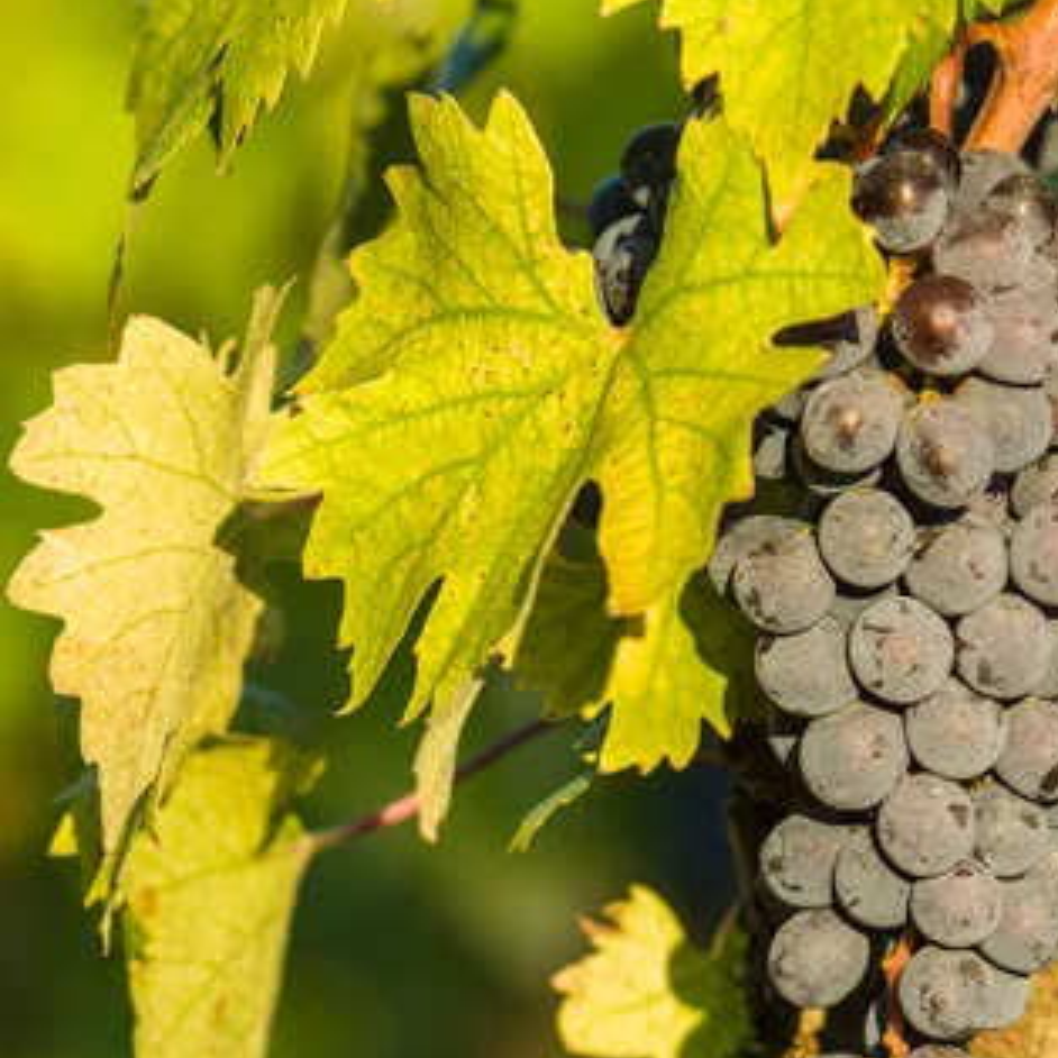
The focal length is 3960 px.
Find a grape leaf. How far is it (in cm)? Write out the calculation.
Position in the image: (544, 392)
Edges: (341, 635), (820, 170)
Size in the image = sqrt((820 - 341)**2 + (635 - 170)**2) = 668 px
Real size ~ 9.3 cm
Distance from the camera = focal length * real size / size in the image = 3960 * 9.3 / 668 = 55.1 cm
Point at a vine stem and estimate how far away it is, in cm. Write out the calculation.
Position in the image: (412, 800)
Edges: (315, 850), (557, 719)
Size in the image = sqrt((557 - 315)**2 + (850 - 719)**2) = 275 px
Real size ~ 4.9 cm
Distance from the camera = focal length * real size / size in the image = 3960 * 4.9 / 275 = 70.6 cm
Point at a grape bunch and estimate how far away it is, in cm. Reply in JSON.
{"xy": [951, 655], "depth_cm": 54.9}
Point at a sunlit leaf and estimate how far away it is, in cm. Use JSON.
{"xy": [213, 999], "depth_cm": 67.7}
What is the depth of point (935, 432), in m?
0.540
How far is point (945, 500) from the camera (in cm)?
54.2
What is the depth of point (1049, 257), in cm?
56.3
